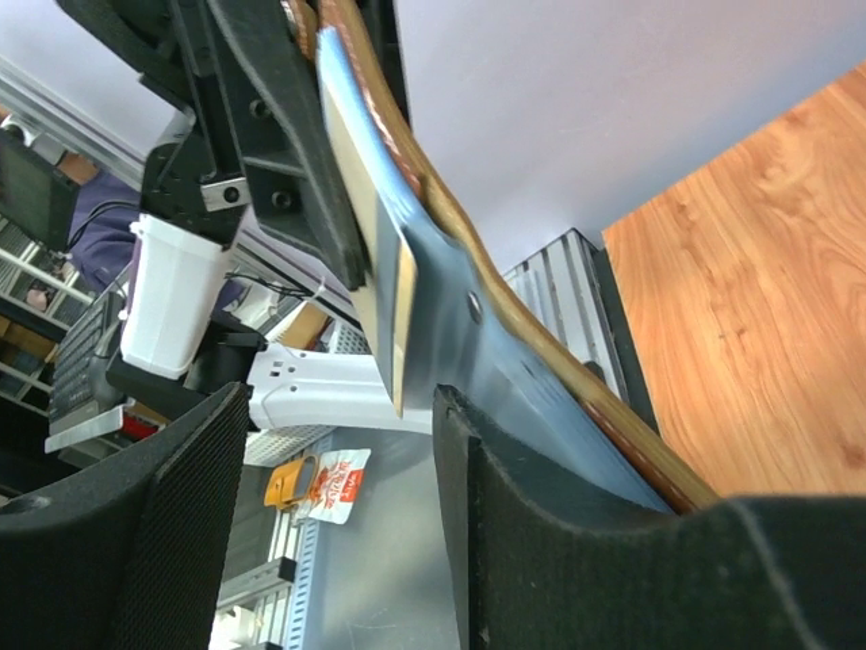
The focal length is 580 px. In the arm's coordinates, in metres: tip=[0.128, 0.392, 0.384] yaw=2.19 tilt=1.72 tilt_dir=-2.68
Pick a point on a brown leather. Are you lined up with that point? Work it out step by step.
Brown leather: at (658, 463)
Spot straight below the gripper: below the picture
Offset right in the picture ≈ 0.057 m
Offset up in the picture ≈ -0.039 m (measured in the arm's xy plane; from this camera angle, the point appears above the landing spot)
Picture right, in the arm's axes = (cos(yaw), sin(yaw)) = (cos(2.19), sin(2.19)) = (-0.580, 0.814)
Picture up, in the arm's axes = (-sin(yaw), cos(yaw)) = (-0.814, -0.580)
Move = offset right * picture right + offset up * picture up = 0.057 * (-0.580, 0.814) + (-0.039) * (-0.814, -0.580) = (-0.001, 0.069) m
New position = tip + move = (0.128, 0.392) + (-0.001, 0.069) = (0.127, 0.461) m
Distance to move = sqrt((-0.001)^2 + 0.069^2) = 0.069 m
Lined up (within 0.02 m)? 0.069 >= 0.02, so no
